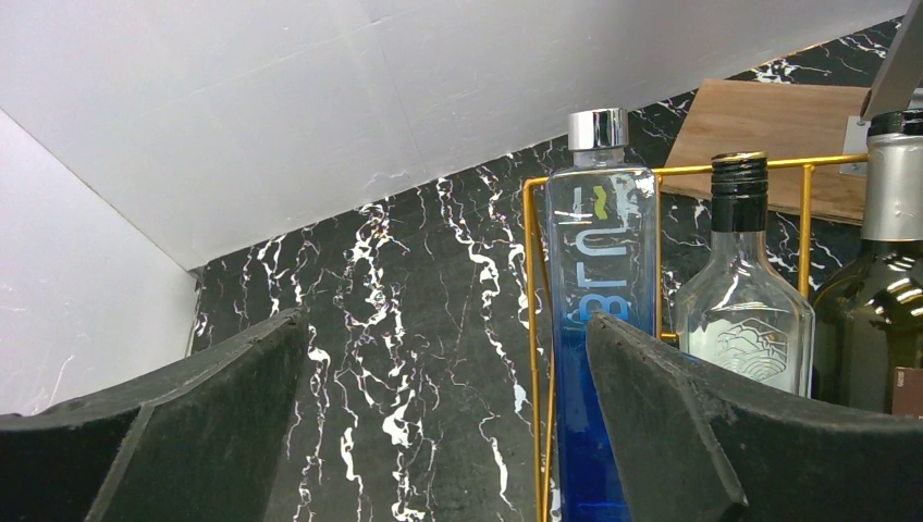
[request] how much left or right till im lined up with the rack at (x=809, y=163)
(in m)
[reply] 0.216 m to the right
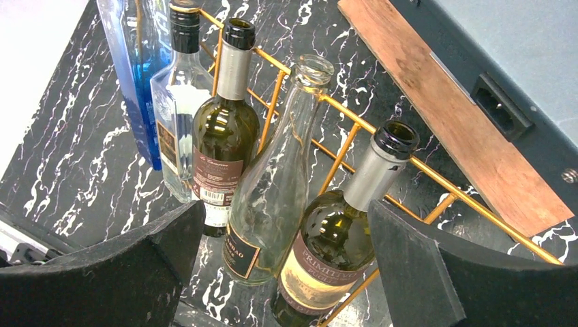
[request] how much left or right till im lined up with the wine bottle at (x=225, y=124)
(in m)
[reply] 0.055 m to the left
